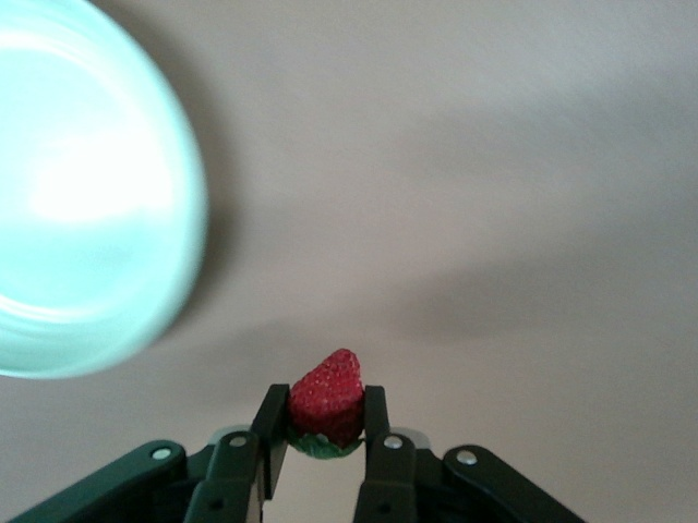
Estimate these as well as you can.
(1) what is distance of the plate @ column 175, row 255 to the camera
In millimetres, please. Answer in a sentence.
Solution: From the lens, the plate @ column 175, row 255 is about 212 mm away.
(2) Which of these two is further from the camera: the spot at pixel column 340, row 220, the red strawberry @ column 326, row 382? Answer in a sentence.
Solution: As for the spot at pixel column 340, row 220 and the red strawberry @ column 326, row 382, the farther away is the spot at pixel column 340, row 220.
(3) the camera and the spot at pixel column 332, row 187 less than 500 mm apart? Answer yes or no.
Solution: yes
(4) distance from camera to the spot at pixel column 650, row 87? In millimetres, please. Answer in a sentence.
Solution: The spot at pixel column 650, row 87 is at a depth of 201 mm.
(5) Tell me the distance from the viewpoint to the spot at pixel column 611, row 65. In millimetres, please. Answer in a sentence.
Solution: Relative to the camera, the spot at pixel column 611, row 65 sits at a depth of 200 mm.
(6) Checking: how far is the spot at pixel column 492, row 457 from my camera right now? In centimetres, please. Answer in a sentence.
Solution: The spot at pixel column 492, row 457 is at a depth of 11.2 cm.
